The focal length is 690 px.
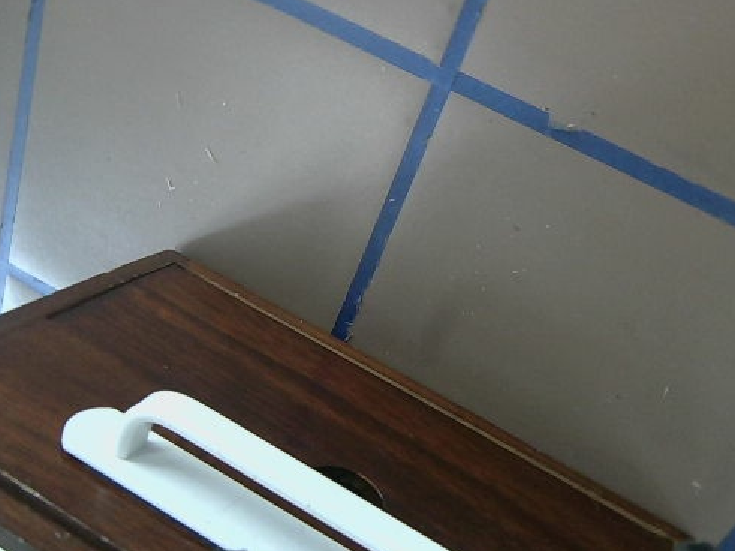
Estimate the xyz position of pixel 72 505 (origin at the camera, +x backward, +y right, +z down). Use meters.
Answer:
(-0.241, -0.101, 0.079)

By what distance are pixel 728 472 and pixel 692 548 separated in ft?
0.806

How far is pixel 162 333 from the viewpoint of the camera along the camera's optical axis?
13.73 inches

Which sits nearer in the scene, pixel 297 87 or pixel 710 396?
pixel 710 396

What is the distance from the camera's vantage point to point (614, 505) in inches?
14.12

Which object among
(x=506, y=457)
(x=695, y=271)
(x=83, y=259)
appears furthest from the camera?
(x=83, y=259)

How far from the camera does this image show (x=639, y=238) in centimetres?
32.7

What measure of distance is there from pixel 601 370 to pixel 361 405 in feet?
0.413

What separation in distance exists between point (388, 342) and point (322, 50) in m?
0.161

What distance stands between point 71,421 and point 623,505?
27.6 centimetres

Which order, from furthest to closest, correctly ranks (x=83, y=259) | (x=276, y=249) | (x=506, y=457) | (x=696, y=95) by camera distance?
(x=83, y=259) → (x=276, y=249) → (x=506, y=457) → (x=696, y=95)

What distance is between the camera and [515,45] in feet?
1.060

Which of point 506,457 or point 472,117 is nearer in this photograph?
point 472,117

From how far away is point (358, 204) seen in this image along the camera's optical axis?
377mm

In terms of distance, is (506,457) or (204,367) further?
(506,457)

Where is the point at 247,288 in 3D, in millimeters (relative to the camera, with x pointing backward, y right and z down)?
(-420, -71, 8)

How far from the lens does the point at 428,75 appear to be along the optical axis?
342mm

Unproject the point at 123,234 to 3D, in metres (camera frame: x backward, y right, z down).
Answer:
(-0.443, -0.151, -0.025)

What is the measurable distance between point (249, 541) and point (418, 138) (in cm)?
20.8

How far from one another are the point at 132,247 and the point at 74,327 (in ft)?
0.411

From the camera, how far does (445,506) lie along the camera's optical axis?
311 mm

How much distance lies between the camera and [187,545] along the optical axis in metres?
0.243

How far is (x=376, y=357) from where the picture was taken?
401 millimetres
